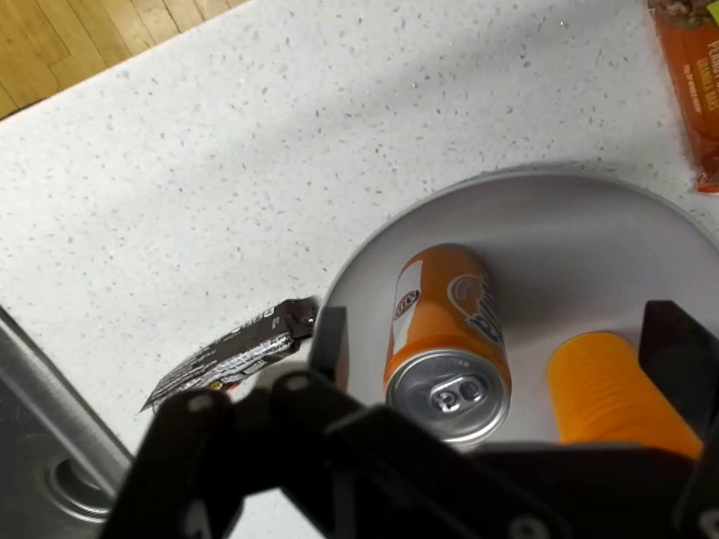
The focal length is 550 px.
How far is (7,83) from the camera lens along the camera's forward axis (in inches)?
47.13

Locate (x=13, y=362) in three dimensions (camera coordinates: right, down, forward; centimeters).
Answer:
(-23.8, 6.4, 39.4)

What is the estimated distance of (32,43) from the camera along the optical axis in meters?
1.151

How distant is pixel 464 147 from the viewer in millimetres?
288

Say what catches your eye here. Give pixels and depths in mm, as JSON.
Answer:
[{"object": "counter", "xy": [170, 188], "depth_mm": 318}, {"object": "can", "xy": [447, 330], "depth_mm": 235}, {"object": "cup", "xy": [612, 397], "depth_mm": 275}, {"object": "plate", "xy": [604, 255], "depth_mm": 306}]

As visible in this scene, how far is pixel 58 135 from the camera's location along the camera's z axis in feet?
1.016

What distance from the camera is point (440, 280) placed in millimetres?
275

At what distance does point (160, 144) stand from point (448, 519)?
0.282 meters

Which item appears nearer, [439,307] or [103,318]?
[439,307]

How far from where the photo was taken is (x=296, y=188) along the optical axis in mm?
310

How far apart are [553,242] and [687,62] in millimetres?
110

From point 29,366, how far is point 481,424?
0.321 metres

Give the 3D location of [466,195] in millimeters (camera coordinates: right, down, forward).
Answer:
(59, -41, 296)

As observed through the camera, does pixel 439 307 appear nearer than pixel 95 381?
Yes

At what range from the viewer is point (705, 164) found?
0.858 feet

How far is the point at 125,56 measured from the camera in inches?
44.99

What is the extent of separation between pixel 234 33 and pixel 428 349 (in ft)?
0.596

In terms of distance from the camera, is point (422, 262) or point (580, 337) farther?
point (580, 337)
